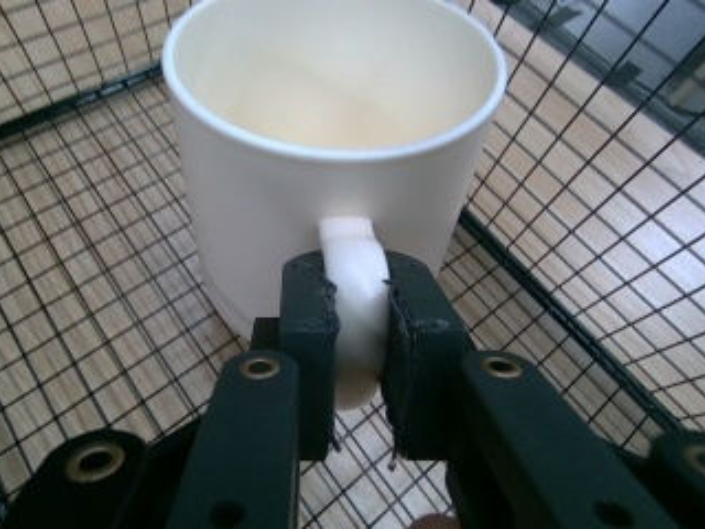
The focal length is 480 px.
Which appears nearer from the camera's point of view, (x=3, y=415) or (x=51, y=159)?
(x=3, y=415)

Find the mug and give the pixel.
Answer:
(331,142)

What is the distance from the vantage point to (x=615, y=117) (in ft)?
0.874

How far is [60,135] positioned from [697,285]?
0.293 metres

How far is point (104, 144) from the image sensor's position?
20.9 cm

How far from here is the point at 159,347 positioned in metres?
0.173

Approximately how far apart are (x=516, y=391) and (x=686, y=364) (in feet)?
0.591

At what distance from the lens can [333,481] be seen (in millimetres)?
162

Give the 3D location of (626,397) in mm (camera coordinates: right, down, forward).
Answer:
(106, 52, 194)

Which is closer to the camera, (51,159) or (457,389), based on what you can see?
(457,389)

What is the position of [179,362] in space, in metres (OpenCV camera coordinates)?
(-0.064, 0.036, 0.172)

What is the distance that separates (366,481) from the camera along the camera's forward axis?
16.4cm

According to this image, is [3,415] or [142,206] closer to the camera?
[3,415]

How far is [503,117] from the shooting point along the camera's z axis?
0.849 feet

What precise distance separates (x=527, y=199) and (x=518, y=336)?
70 mm

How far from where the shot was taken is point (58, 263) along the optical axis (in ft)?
0.591

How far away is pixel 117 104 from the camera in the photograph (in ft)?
0.722
